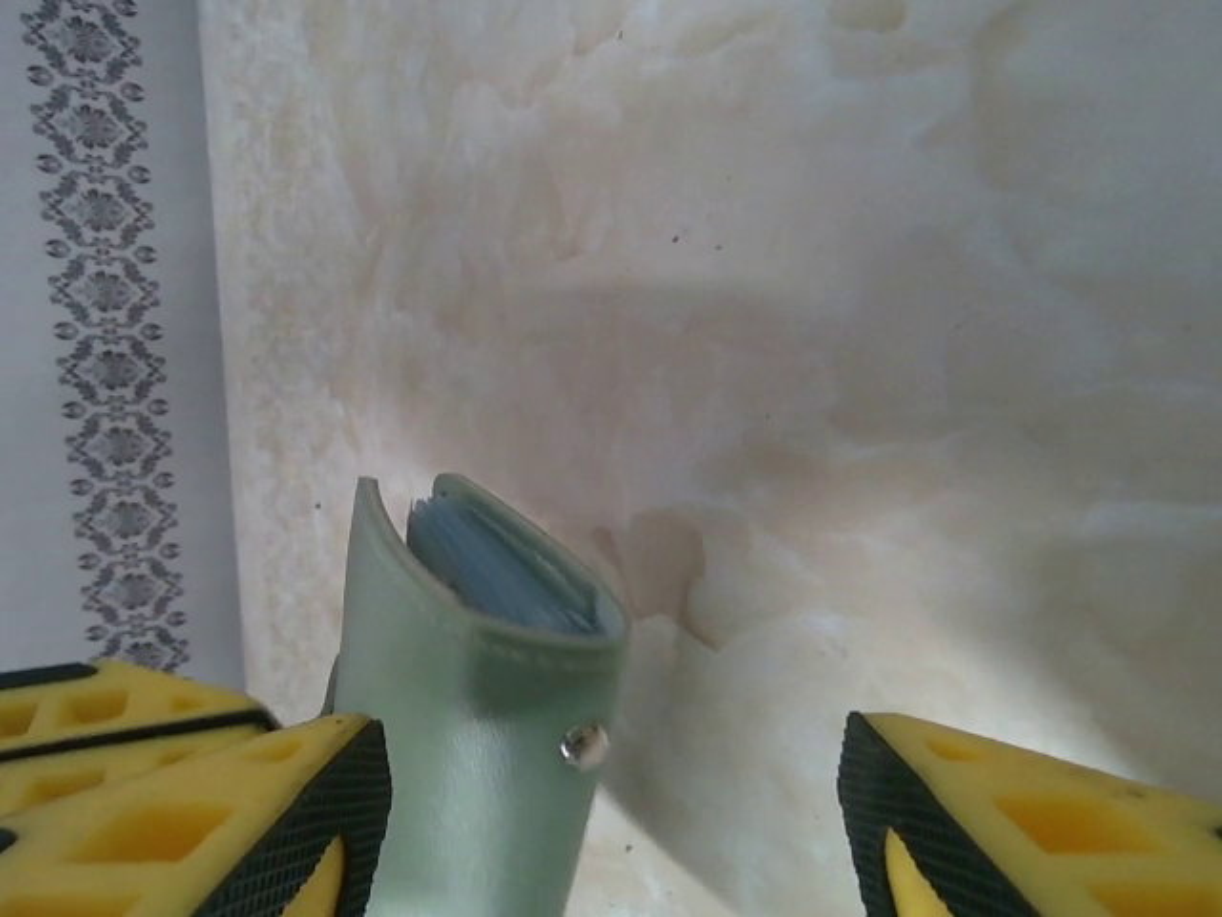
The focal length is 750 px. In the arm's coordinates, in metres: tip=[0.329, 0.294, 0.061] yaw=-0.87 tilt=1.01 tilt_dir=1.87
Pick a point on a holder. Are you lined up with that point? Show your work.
Holder: at (487, 767)
Going straight down, the gripper lands at: (863, 665)
Offset right in the picture ≈ -0.018 m
Offset up in the picture ≈ -0.008 m
Picture right, in the arm's axes = (cos(yaw), sin(yaw)) = (cos(-0.87), sin(-0.87)) = (0.645, -0.764)
Picture up, in the arm's axes = (-sin(yaw), cos(yaw)) = (0.764, 0.645)
Move = offset right * picture right + offset up * picture up = -0.018 * (0.645, -0.764) + (-0.008) * (0.764, 0.645) = (-0.018, 0.009) m
New position = tip + move = (0.329, 0.294) + (-0.018, 0.009) = (0.311, 0.303) m
Distance to move = sqrt((-0.018)^2 + 0.009^2) = 0.02012 m
Lined up (within 0.02 m)? 0.02012 >= 0.02, so no
